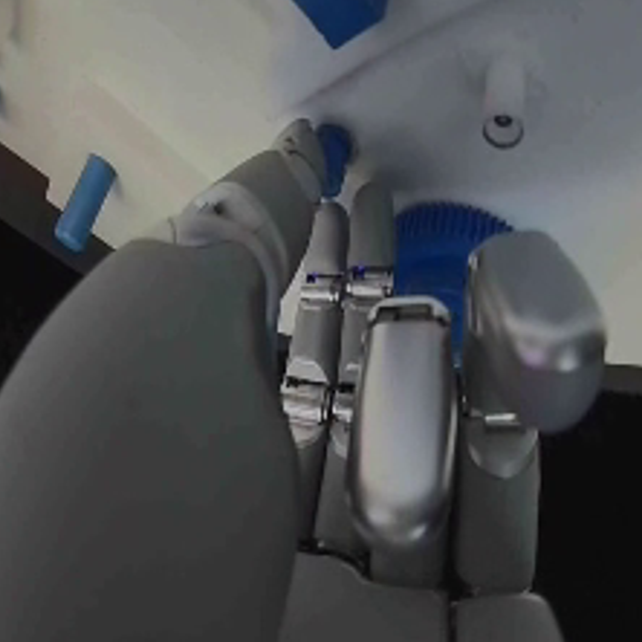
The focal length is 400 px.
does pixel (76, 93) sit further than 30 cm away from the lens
No.
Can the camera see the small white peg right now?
Yes.
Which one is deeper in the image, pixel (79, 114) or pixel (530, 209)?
Pixel (79, 114) is the more distant one.
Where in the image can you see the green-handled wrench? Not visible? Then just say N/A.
N/A
